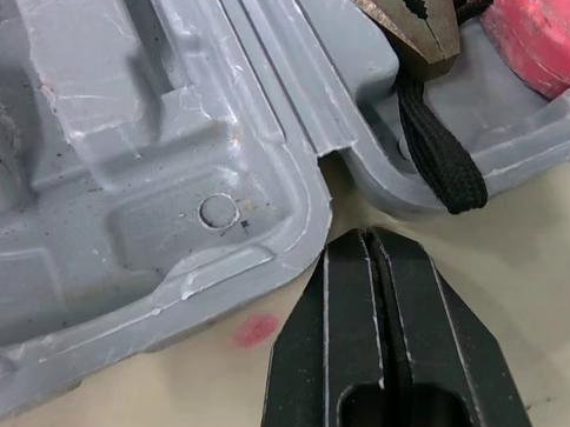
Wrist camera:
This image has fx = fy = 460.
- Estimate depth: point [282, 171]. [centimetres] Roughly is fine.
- Roughly 8 centimetres
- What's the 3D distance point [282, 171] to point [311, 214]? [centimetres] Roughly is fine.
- Roughly 1 centimetre
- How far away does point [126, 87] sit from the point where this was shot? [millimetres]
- Roughly 92 millimetres
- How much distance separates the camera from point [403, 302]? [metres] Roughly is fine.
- Roughly 0.07 metres
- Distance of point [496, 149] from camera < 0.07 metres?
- No
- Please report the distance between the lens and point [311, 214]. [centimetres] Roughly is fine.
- Roughly 8 centimetres
